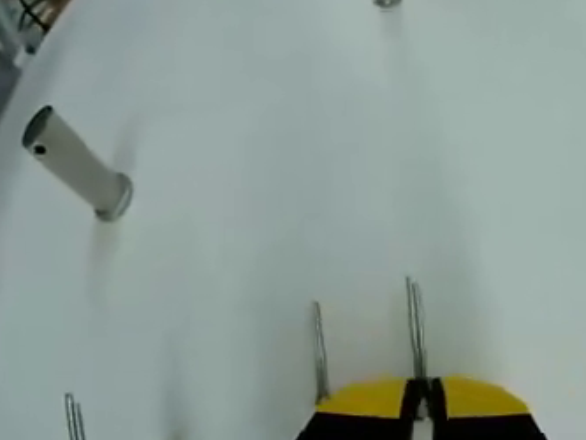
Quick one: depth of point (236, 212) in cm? 16.1 cm
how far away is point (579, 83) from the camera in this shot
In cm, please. 14.9 cm
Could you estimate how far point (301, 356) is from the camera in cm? 13.0 cm
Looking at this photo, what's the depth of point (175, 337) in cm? 14.4 cm
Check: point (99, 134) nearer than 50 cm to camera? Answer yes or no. yes
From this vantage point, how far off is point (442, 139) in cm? 15.3 cm
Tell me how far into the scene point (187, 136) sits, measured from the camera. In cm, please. 18.7 cm
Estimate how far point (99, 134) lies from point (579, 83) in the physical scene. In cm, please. 28.5 cm
